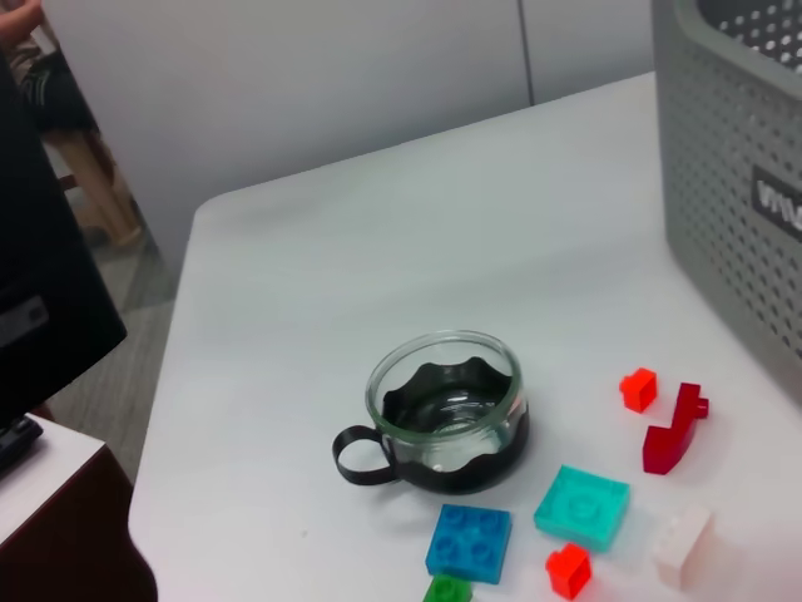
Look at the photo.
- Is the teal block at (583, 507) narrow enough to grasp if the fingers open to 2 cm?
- No
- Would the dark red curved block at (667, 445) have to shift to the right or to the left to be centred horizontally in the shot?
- Left
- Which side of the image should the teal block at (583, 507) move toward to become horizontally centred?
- Left
